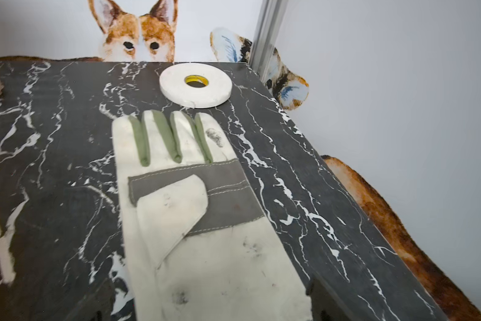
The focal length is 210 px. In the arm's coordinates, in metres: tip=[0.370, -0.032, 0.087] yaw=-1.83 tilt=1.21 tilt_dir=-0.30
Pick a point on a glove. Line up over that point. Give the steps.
Glove: pixel (217, 286)
Where the gripper would land: (200, 317)
Offset right in the image ~ 0.012 m
Offset up in the image ~ 0.020 m
Image right, in the arm's axes = (cos(yaw), sin(yaw)) = (cos(-1.83), sin(-1.83)) = (-0.256, -0.967)
Image up, in the arm's axes = (-sin(yaw), cos(yaw)) = (0.967, -0.256)
Move = offset right * image right + offset up * image up = 0.012 * (-0.256, -0.967) + 0.020 * (0.967, -0.256) = (0.016, -0.017) m
New position = tip + move = (0.370, -0.032) + (0.016, -0.017) = (0.386, -0.049) m
Length of the move = sqrt(0.016**2 + (-0.017)**2) = 0.023 m
Lined up before the move (within 0.02 m)? 0.023 >= 0.02, so no
